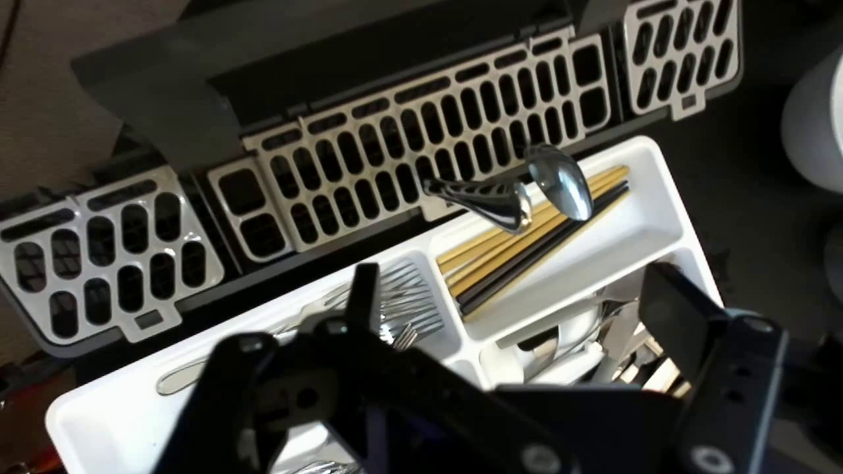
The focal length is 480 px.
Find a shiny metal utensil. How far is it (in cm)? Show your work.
Location: (557, 175)
Edges: (543, 193), (579, 167)
Apparent span = √((579 - 543)² + (193 - 167)²) = 44 px
Actual span ≈ 2.2 cm
Depth = focal length · actual span / apparent span = 480 · 2.2 / 44 = 24.0 cm
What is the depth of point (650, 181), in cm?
42.7
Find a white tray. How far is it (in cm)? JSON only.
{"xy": [112, 417], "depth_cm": 34.9}
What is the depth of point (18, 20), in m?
1.034
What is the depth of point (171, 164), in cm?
22.7
